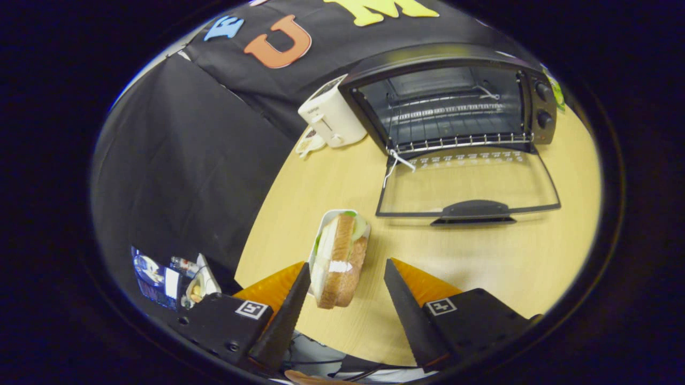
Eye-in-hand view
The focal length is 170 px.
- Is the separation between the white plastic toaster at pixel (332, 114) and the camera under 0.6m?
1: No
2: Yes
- 2: Yes
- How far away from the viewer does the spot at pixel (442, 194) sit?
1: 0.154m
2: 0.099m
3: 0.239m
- 3: 0.239m
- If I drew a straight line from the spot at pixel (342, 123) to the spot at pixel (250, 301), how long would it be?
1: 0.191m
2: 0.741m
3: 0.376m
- 3: 0.376m
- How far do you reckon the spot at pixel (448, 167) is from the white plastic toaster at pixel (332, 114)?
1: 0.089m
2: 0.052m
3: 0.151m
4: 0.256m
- 4: 0.256m
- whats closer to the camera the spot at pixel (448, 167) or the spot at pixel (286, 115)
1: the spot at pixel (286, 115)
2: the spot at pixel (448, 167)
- 2: the spot at pixel (448, 167)
